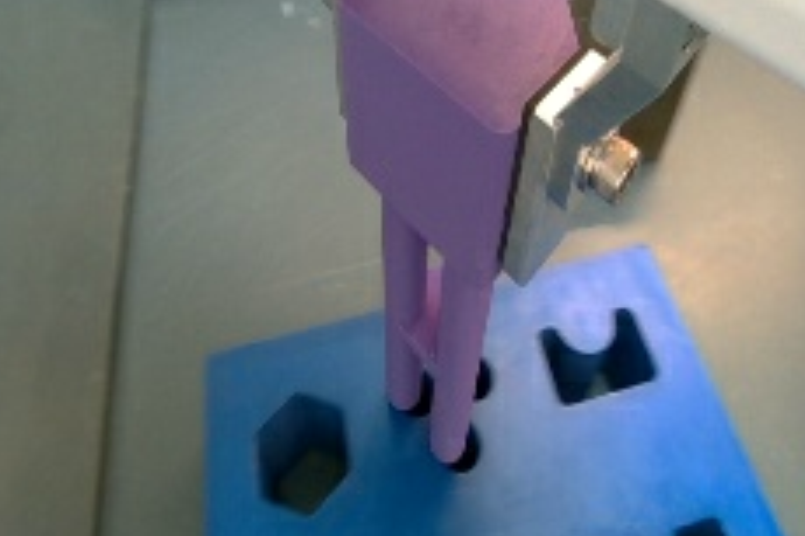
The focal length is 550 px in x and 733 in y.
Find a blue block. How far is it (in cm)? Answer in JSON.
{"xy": [631, 530], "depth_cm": 22.3}
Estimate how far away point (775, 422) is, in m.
0.298
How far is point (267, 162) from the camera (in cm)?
38.5
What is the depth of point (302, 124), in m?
0.402
